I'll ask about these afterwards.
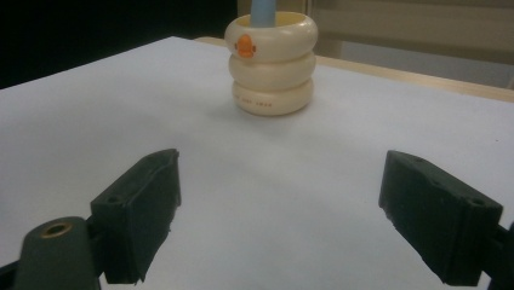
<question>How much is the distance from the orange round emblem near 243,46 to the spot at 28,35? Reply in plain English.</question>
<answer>It comes to 23.0 inches.</answer>
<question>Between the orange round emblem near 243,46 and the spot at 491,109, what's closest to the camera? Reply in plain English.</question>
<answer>The orange round emblem near 243,46, I think.</answer>
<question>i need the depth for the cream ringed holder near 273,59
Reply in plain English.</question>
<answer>The cream ringed holder near 273,59 sits about 10.8 inches away.</answer>
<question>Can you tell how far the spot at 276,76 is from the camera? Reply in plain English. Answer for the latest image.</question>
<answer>It's roughly 11.2 inches from the lens.</answer>
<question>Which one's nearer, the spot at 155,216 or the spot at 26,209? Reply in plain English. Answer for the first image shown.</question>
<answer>The spot at 155,216 is closer.</answer>
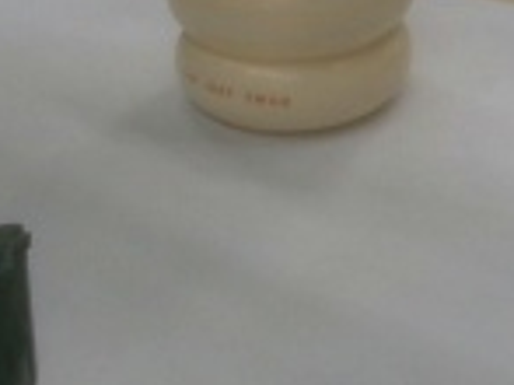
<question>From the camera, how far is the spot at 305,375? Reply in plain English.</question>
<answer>Somewhere near 8.5 inches.</answer>
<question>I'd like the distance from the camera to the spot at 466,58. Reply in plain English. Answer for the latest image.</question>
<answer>14.6 inches, roughly.</answer>
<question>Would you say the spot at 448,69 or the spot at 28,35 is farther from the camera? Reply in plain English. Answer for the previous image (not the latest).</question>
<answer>The spot at 448,69 sits farther back.</answer>
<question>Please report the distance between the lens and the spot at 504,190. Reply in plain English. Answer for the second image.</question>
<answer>Somewhere near 11.1 inches.</answer>
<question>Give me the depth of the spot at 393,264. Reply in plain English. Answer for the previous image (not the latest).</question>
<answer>Roughly 6.6 inches.</answer>
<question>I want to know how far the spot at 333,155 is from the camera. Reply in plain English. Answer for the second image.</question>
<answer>About 12.1 inches from the camera.</answer>
